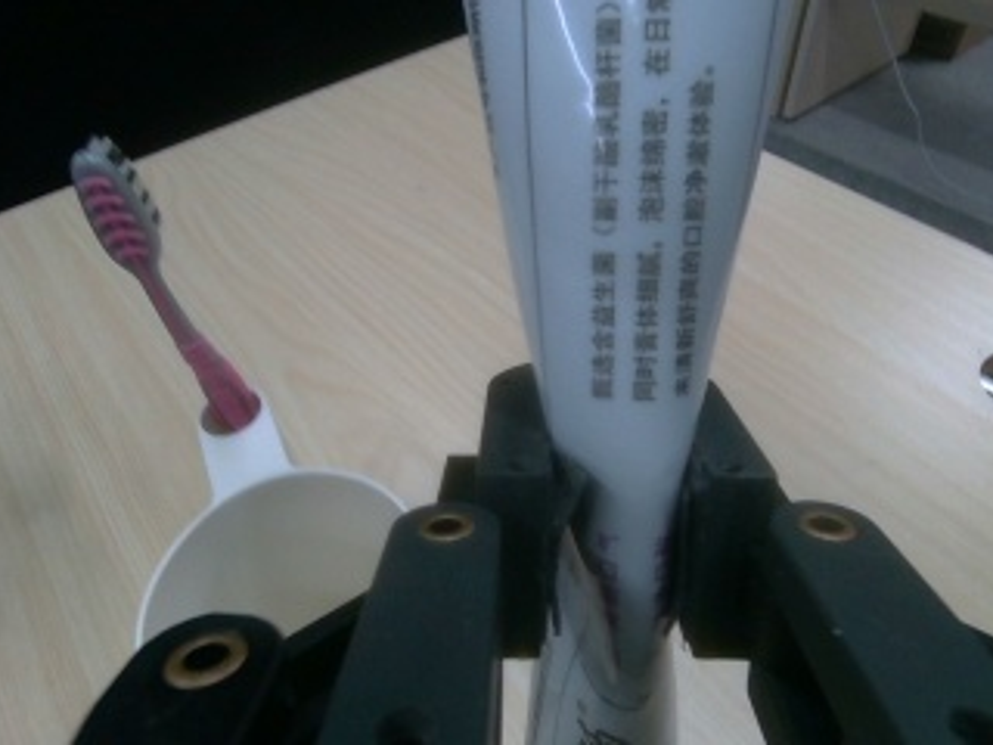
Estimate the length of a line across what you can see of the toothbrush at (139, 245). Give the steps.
Real size ≈ 9.1 cm
Opposite edges: (86, 147), (238, 429)
Size in pixels = √((238 - 86)² + (429 - 147)²) = 320 px
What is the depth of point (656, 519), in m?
0.079
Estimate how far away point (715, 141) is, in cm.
6.0
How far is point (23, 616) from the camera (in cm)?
27.7
